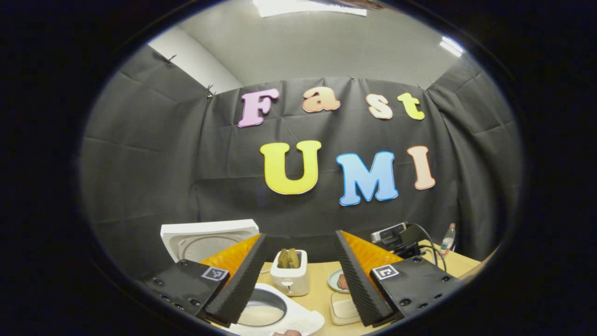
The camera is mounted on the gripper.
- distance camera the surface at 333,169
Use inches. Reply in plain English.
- Somewhere near 33.0 inches.
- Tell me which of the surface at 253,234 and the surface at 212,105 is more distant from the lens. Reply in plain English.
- The surface at 212,105 is further.
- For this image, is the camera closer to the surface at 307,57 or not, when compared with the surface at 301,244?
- no
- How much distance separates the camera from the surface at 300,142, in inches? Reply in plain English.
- It's 34.3 inches away.
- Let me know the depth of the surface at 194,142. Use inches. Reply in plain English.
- 34.7 inches.
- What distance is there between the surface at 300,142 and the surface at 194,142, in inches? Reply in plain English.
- 30.4 inches or so.
